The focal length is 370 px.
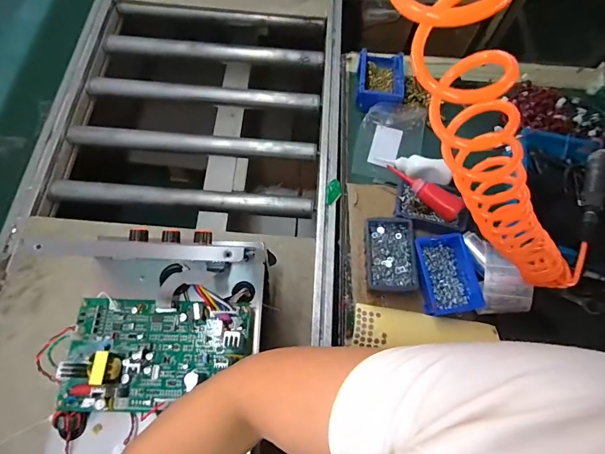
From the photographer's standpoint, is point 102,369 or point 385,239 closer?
point 102,369

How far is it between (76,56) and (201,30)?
0.65 metres

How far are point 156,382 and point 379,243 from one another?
473 mm

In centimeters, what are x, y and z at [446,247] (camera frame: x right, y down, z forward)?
(29.2, 4.1, 74.6)

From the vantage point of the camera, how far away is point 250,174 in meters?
1.62

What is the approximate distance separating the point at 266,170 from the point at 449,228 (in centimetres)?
93.3

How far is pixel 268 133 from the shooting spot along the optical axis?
168.1 cm

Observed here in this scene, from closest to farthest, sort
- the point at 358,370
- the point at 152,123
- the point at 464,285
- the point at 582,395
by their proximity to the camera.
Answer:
1. the point at 582,395
2. the point at 358,370
3. the point at 464,285
4. the point at 152,123

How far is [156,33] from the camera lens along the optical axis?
4.783 ft

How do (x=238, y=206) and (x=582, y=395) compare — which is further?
(x=238, y=206)

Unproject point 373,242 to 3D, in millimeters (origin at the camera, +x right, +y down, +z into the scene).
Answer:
(142, 32, 737)

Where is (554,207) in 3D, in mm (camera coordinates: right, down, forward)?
(484, -37, 707)

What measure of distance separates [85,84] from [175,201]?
41.6cm

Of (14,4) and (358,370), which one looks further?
(14,4)

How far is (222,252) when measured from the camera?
361 mm

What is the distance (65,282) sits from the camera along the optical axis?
28.60 inches

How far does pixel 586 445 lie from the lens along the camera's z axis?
0.13 metres

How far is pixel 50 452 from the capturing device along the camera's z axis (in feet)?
1.37

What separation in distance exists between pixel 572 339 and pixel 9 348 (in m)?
1.08

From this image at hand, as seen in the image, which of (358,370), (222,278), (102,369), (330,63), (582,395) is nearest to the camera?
(582,395)

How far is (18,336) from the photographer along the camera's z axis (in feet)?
2.26

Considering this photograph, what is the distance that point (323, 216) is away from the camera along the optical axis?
2.663ft

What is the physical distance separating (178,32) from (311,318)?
1288 millimetres
